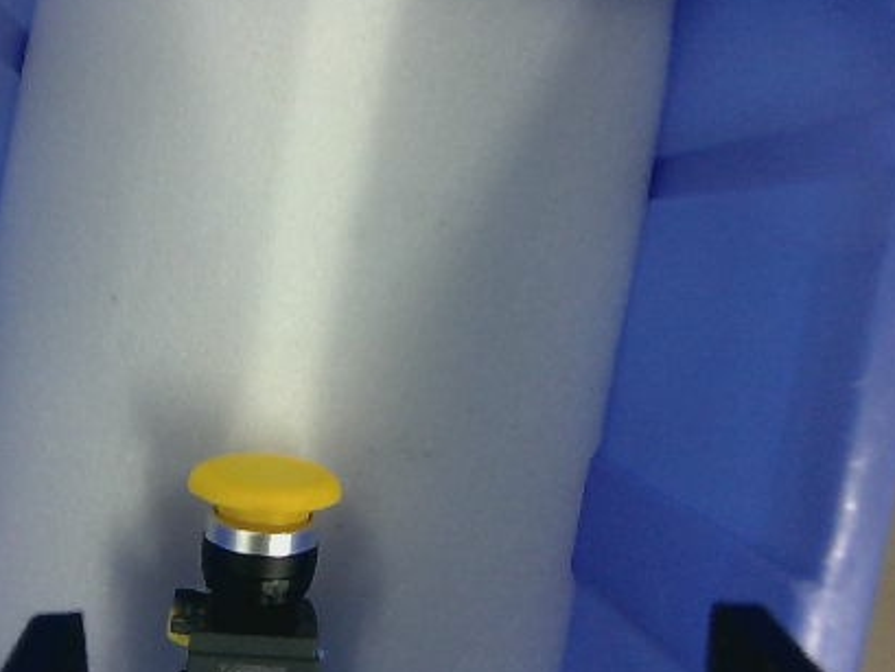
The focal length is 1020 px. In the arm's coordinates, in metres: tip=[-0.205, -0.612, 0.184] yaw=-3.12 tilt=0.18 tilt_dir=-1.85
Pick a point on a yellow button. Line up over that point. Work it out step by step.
Yellow button: pixel (261, 493)
Going straight down, the gripper lands at: (339, 499)
Offset right in the picture ≈ -0.022 m
Offset up in the picture ≈ 0.003 m
Picture right, in the arm's axes = (cos(yaw), sin(yaw)) = (cos(-3.12), sin(-3.12)) = (-1.000, -0.022)
Picture up, in the arm's axes = (-sin(yaw), cos(yaw)) = (0.022, -1.000)
Move = offset right * picture right + offset up * picture up = -0.022 * (-1.000, -0.022) + 0.003 * (0.022, -1.000) = (0.022, -0.003) m
Goal = tip + move = (-0.205, -0.612) + (0.022, -0.003) = (-0.183, -0.615) m
Distance to move = sqrt(0.022^2 + (-0.003)^2) = 0.022 m
Already lined up (within 0.02 m)? 0.022 >= 0.02, so no
